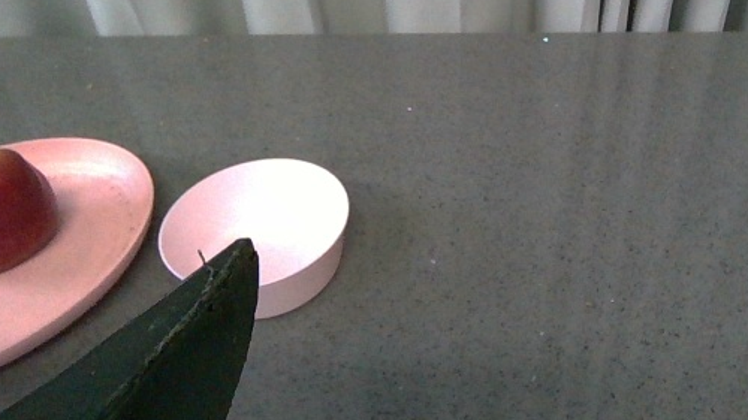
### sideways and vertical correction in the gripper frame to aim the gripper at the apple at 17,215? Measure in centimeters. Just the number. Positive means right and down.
(-30.5, 18.5)

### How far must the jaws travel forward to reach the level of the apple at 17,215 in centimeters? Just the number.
23.6

